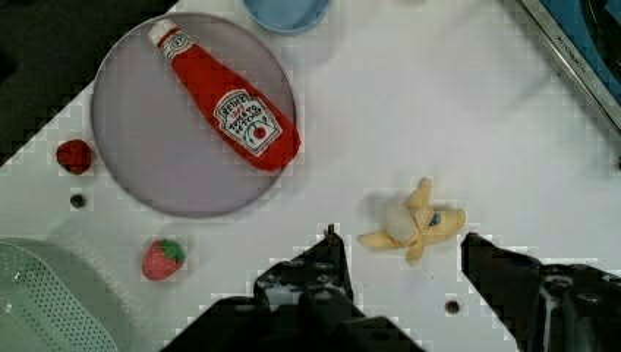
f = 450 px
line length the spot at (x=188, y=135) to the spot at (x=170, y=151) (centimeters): 3
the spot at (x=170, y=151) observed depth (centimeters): 58
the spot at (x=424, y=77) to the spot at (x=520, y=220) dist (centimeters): 22
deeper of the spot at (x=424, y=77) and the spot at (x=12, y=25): spot at (x=12, y=25)
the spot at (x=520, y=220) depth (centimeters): 58
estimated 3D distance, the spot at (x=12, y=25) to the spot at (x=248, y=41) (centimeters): 121
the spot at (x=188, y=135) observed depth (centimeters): 58
